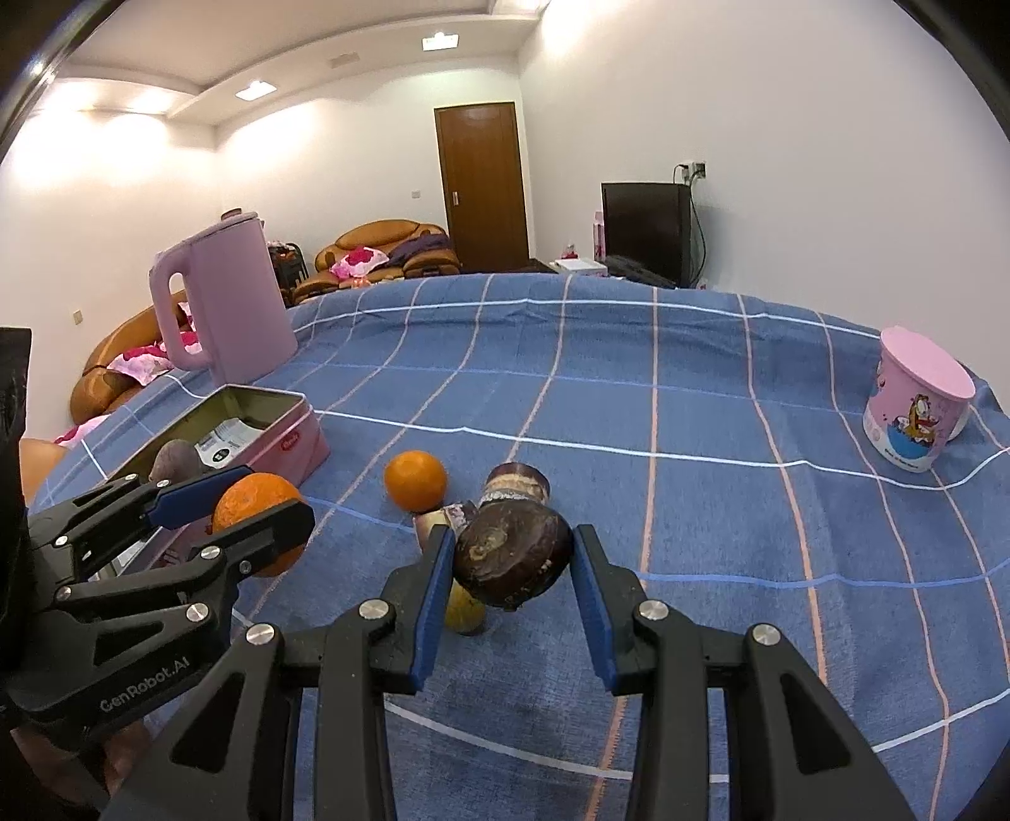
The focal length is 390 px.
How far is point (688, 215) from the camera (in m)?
1.22
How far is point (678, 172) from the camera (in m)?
1.28
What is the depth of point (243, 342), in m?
0.40
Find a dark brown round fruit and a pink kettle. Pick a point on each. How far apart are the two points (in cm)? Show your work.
Dark brown round fruit: pixel (513, 551), depth ≈ 10.7 cm
Pink kettle: pixel (240, 317), depth ≈ 38.7 cm
Offset across the image ≈ 38.5 cm
Depth offset = 38.7 - 10.7 = 28.0 cm
Straight-line distance = √(offset across the image² + depth offset²) = √(38.5² + 28.0²) = 47.6 cm
